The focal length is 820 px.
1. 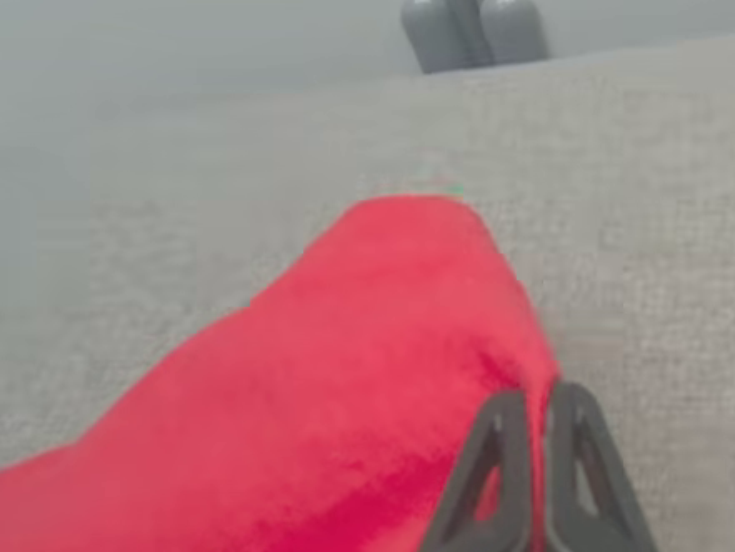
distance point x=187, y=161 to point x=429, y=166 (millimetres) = 111
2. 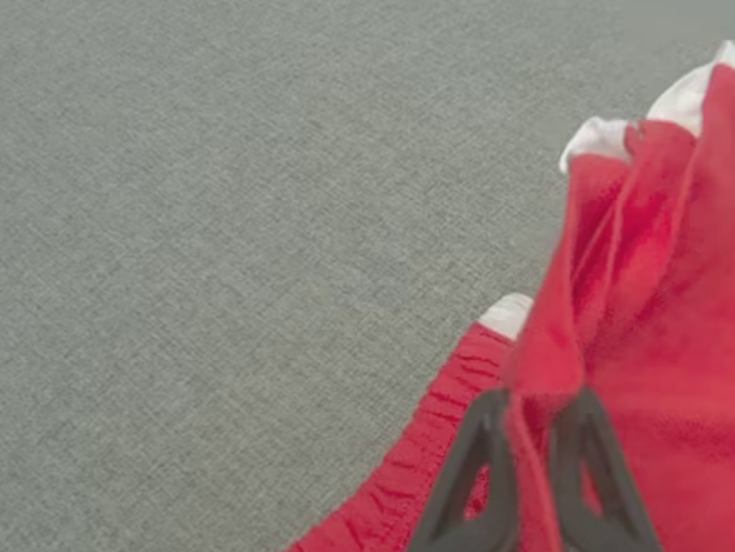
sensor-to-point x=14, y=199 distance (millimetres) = 320
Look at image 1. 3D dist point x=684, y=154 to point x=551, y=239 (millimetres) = 52
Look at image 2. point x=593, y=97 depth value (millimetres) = 298
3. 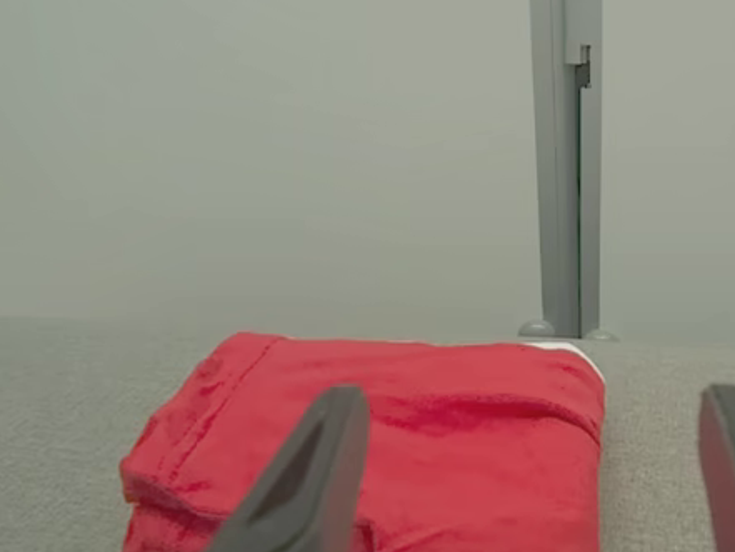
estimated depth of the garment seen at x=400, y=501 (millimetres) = 245
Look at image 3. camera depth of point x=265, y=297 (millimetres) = 939
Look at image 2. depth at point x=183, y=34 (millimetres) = 370
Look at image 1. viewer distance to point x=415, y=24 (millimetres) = 641
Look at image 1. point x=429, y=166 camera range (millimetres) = 283
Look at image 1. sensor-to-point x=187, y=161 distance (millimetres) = 346
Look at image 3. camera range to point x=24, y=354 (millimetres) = 539
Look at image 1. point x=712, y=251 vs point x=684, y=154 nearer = point x=712, y=251
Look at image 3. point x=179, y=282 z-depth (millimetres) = 975
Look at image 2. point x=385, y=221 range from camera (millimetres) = 274
